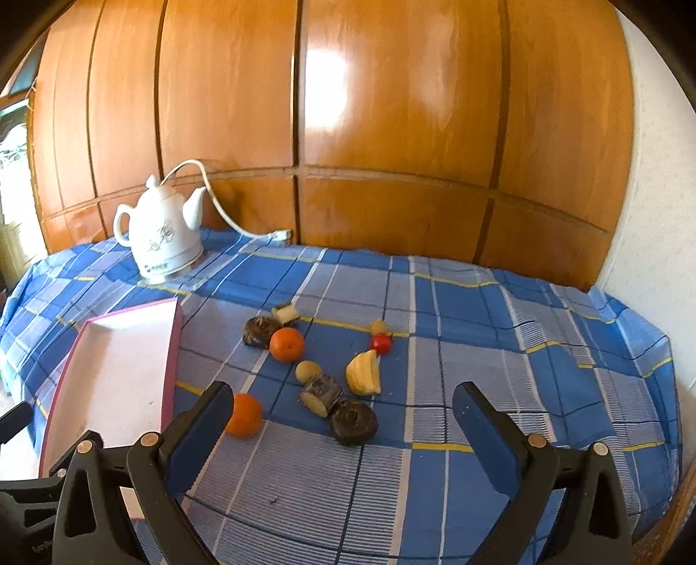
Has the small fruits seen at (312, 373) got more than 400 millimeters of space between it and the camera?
Nope
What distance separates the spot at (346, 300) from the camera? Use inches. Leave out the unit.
15.7
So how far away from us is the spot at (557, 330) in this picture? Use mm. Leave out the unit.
353
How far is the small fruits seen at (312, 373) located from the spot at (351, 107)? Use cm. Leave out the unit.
44.7
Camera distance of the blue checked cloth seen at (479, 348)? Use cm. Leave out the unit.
32.5
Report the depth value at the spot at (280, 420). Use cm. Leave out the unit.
23.8
